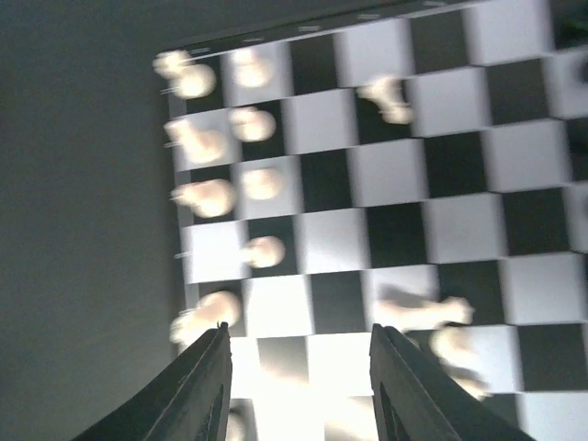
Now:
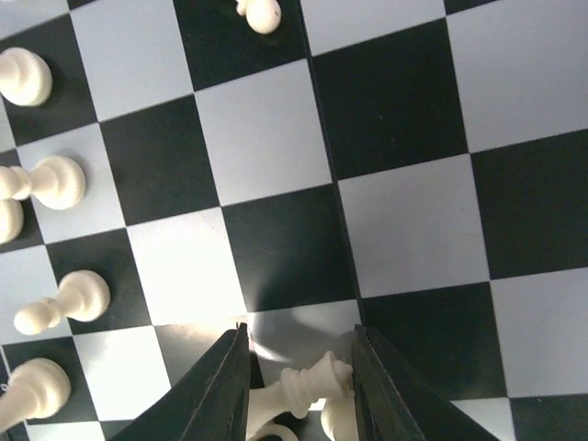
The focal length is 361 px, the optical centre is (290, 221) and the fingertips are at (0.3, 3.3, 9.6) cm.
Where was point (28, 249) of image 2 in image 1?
[235, 221]
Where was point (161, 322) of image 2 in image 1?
[314, 272]
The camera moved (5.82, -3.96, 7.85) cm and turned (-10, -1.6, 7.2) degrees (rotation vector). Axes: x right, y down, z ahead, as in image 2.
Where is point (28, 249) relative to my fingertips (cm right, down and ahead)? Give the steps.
In image 1: (235, 221)
Lens distortion: small
Without the rotation = (235, 221) rotated by (10, 1.6, -7.2) degrees = (241, 164)
Parallax in x = 241 − 28 = 213 px
Pixels from centre = 241 − 290 = -49 px
Depth = (focal length × move right − pixels from centre × move ahead) / parallax = (361 × 5.82 − (-49) × 7.85) / 213 = (2101.02 − (-384.65)) / 213 = 2485.67 / 213 = 11.7 cm
Right of the camera = (x − centre x) × depth / focal length = (28 − 290) × 11.7 / 361 = -8.5 cm
Down from the camera = (y − centre y) × depth / focal length = (249 − 221) × 11.7 / 361 = 0.9 cm
From the fingertips = (right, down, depth) − fingertips = (-8.5, 0.9, 11.7) − (0.3, 3.3, 9.6) = (-8.8, -2.4, 2.1) cm
Is that point where the fingertips would close? no
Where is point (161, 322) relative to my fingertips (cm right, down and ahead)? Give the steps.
In image 1: (314, 272)
Lens distortion: small
Without the rotation = (314, 272) rotated by (10, 1.6, -7.2) degrees = (326, 205)
Parallax in x = 326 − 161 = 165 px
Pixels from centre = 326 − 290 = 36 px
Depth = (focal length × move right − pixels from centre × move ahead) / parallax = (361 × 5.82 − 36 × 7.85) / 165 = (2101.02 − 282.6) / 165 = 1818.42 / 165 = 11.0 cm
Right of the camera = (x − centre x) × depth / focal length = (161 − 290) × 11.0 / 361 = -3.9 cm
Down from the camera = (y − centre y) × depth / focal length = (322 − 221) × 11.0 / 361 = 3.1 cm
From the fingertips = (right, down, depth) − fingertips = (-3.9, 3.1, 11.0) − (0.3, 3.3, 9.6) = (-4.2, -0.2, 1.4) cm
Is that point where the fingertips would close? maybe
